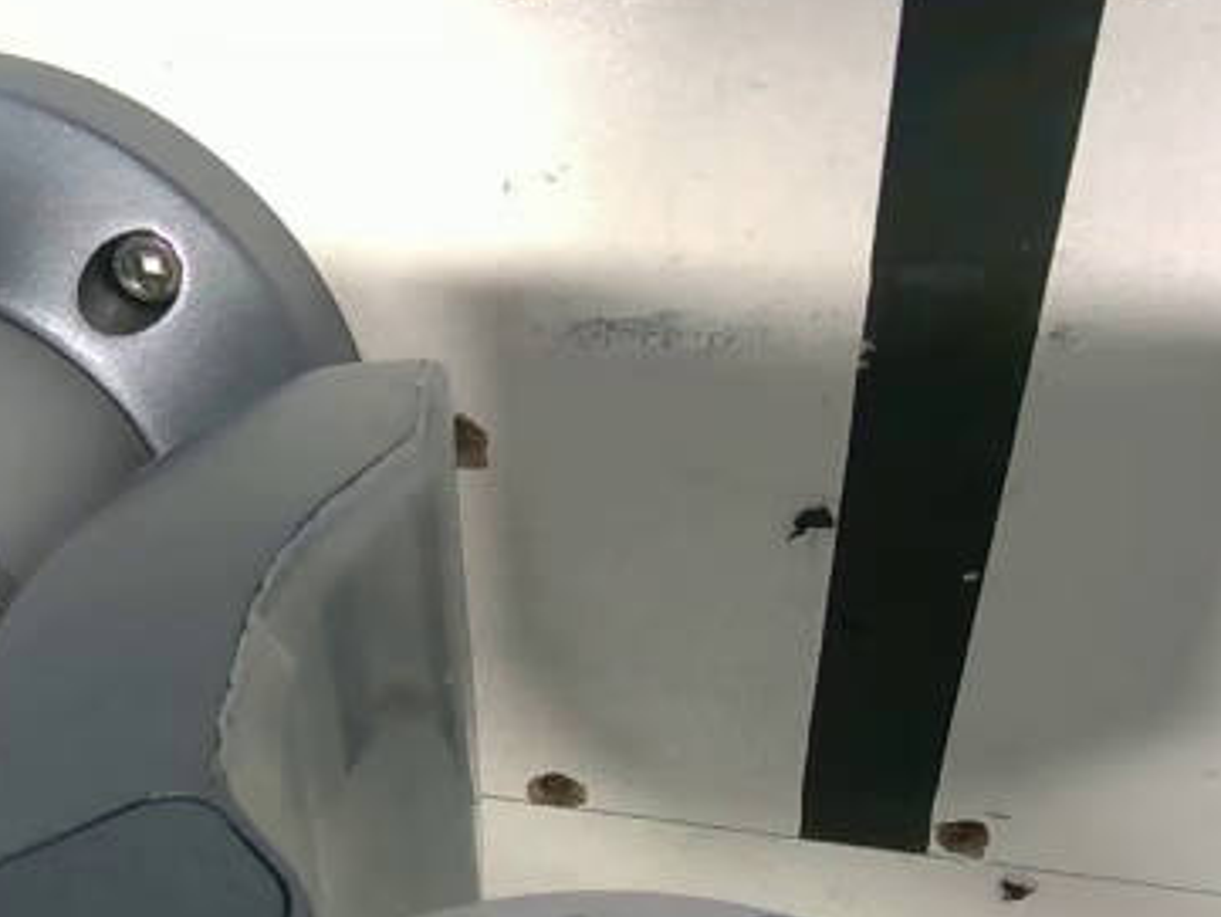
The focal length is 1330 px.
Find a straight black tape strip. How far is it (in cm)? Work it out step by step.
Pixel: (975, 292)
Opposite edges: (866, 311), (1032, 346)
Apparent span = √((1032 − 866)² + (346 − 311)²) = 170 px
Actual span ≈ 2.0 cm
Distance from the camera = focal length × actual span / apparent span = 1330 × 2.0 / 170 = 15.6 cm
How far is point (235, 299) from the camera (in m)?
0.17
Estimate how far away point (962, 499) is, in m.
0.17
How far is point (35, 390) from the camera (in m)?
0.16
